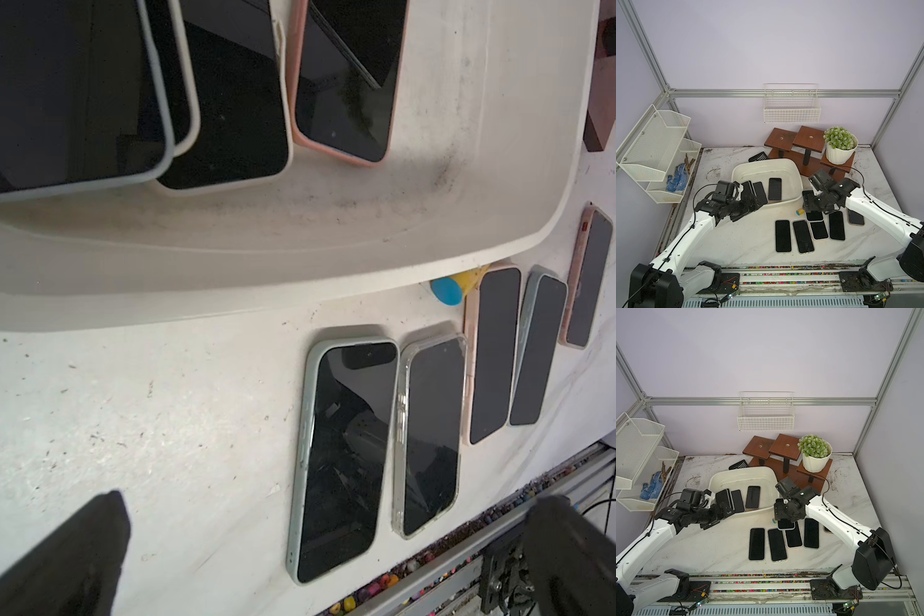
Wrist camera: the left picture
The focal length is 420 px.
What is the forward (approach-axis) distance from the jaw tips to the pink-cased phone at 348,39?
About 20.3 centimetres

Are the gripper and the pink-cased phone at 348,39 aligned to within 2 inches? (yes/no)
No

